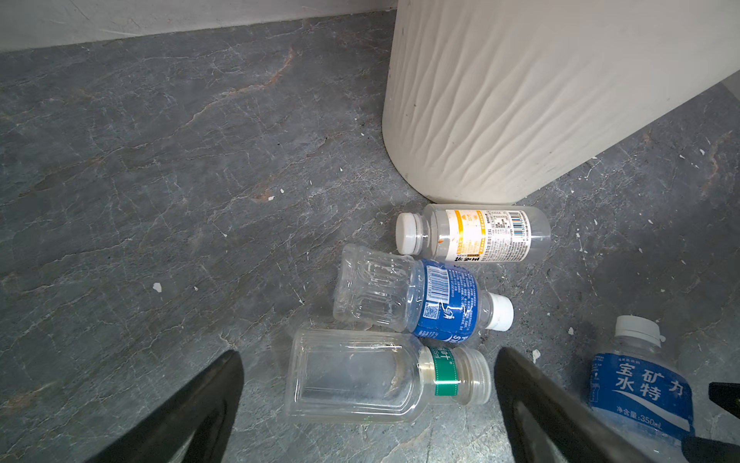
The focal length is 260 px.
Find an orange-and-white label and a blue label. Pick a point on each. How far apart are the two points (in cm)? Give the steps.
Orange-and-white label: pixel (489, 235), depth ≈ 24.6 cm
Blue label: pixel (638, 389), depth ≈ 21.1 cm
Offset across the image ≈ 15.7 cm
Depth offset = 24.6 - 21.1 = 3.5 cm
Total distance = sqrt(offset across the image^2 + depth offset^2) = sqrt(15.7^2 + 3.5^2) = 16.1 cm
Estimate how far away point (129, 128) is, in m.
0.299
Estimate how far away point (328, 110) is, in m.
0.345
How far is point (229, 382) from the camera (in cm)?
8.8
